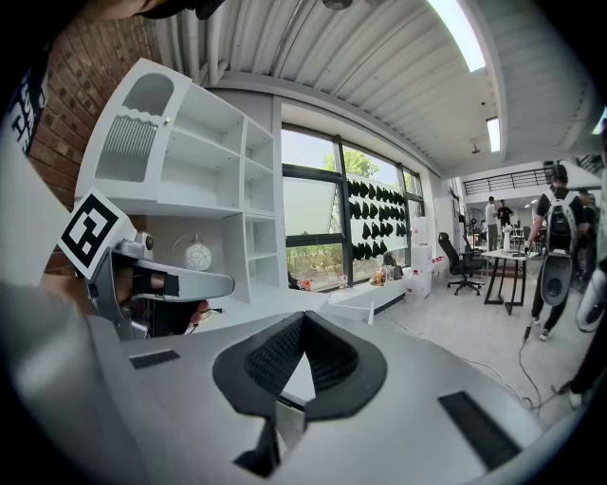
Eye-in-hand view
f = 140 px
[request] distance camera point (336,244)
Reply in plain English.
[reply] The camera is separated from point (336,244) by 6.3 ft.
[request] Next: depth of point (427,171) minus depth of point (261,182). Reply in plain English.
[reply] Point (427,171) is farther from the camera than point (261,182) by 5.6 ft.
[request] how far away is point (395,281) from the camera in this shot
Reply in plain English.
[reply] The camera is separated from point (395,281) by 6.2 ft.
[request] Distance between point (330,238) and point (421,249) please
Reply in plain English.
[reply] Straight-line distance, point (330,238) to point (421,249): 5.0 ft.
